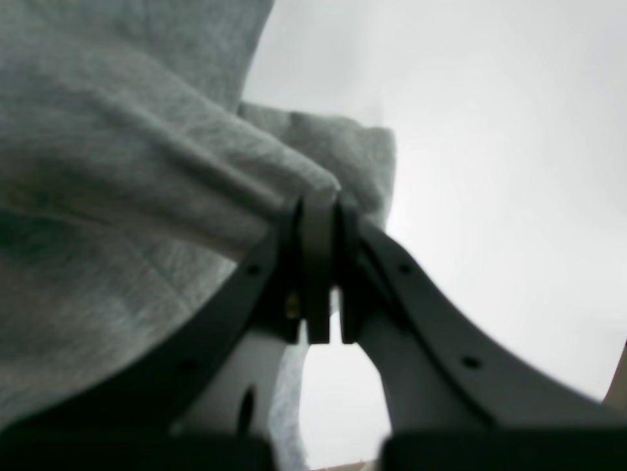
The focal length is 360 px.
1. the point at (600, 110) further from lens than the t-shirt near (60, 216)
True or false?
true
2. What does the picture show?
It shows a black gripper at a fold of a crumpled greyish cloth on a white surface.
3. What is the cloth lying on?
The cloth is lying on a white surface.
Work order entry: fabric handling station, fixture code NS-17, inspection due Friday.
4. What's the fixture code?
NS-17
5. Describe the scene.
A crumpled grey-green cloth lies on a plain white surface. Dark gripper fingers reach in from the bottom and meet at a fold of the fabric. A bit of brownish background shows past the edge of the white surface at the lower right.
